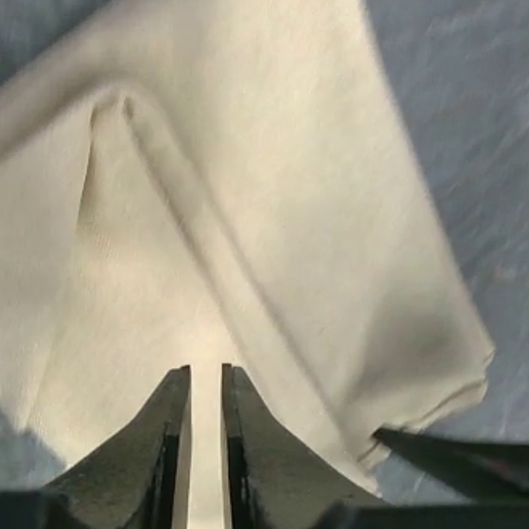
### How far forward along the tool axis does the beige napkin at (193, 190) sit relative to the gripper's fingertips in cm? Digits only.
6.2

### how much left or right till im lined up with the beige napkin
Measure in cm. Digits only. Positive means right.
-0.3

